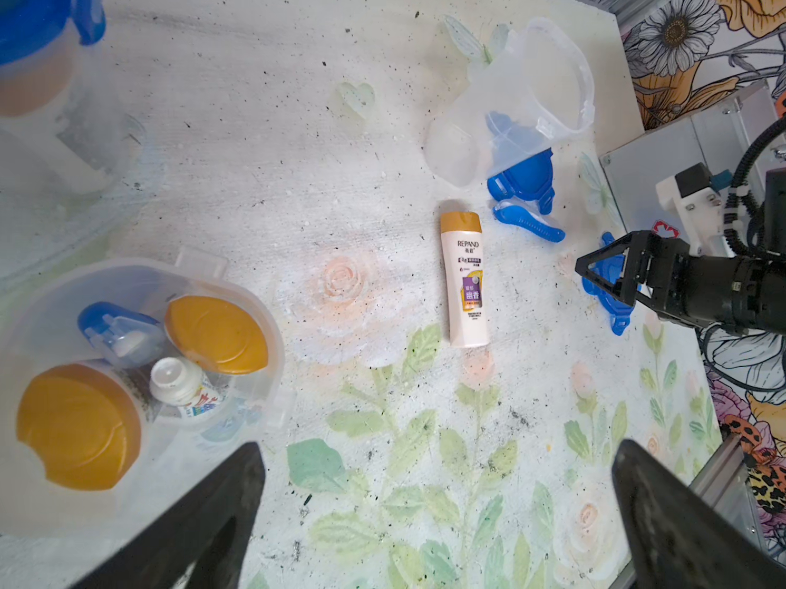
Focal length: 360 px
What's the straight distance from the blue toothbrush at x=118, y=333 over to the toothpaste tube at x=183, y=388?
The distance separating the blue toothbrush at x=118, y=333 and the toothpaste tube at x=183, y=388 is roughly 3.2 centimetres.
Give me the range from the camera to the toothpaste tube at x=183, y=388.
The toothpaste tube at x=183, y=388 appears at a camera distance of 14.8 centimetres.
Does the blue toothbrush at x=118, y=333 fit in 5.1 centimetres of space side to side?
Yep.
Looking at this photo, what's the depth of the blue toothbrush at x=118, y=333?
Seen from the camera, the blue toothbrush at x=118, y=333 lies at a depth of 13.3 centimetres.
